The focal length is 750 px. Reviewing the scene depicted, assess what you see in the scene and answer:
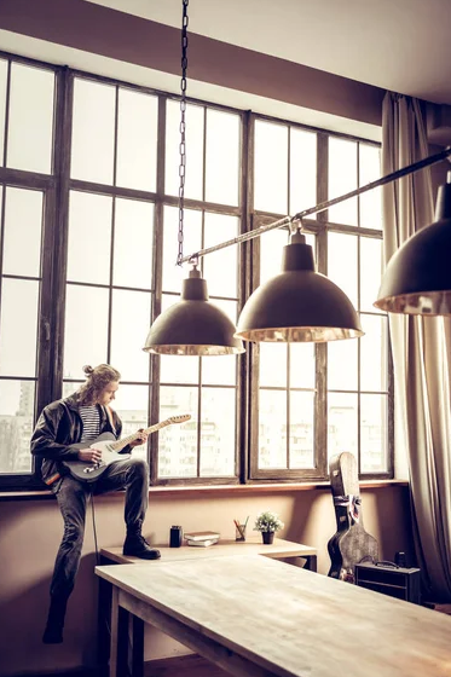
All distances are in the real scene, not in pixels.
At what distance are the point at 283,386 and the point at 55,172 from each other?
7.25 ft

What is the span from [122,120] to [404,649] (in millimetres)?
4068

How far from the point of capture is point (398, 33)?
4772mm

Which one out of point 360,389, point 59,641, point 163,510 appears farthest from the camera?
point 360,389

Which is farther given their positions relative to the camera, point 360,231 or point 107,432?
point 360,231

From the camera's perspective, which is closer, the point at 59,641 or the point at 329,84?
the point at 59,641

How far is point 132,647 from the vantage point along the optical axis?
4217 mm

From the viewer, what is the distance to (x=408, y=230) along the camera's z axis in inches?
223

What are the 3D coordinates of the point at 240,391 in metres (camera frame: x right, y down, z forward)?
(0.10, 0.38, 5.35)

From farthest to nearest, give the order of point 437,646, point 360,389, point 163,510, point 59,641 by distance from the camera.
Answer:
point 360,389, point 163,510, point 59,641, point 437,646

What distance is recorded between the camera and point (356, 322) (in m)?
2.39

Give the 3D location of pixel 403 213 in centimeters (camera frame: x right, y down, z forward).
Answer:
(136, -95, 571)

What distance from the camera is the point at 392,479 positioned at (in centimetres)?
590

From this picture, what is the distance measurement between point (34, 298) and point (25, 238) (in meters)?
0.38

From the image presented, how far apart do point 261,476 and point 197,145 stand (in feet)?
7.92

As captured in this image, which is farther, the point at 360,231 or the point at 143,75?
the point at 360,231

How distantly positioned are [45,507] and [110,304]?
137 centimetres

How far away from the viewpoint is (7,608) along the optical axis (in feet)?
13.9

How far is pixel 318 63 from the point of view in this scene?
5125 mm

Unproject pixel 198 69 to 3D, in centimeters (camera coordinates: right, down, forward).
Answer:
(-18, -182, 510)

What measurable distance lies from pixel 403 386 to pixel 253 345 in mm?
1158

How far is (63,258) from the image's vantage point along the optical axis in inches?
187

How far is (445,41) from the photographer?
4903 mm
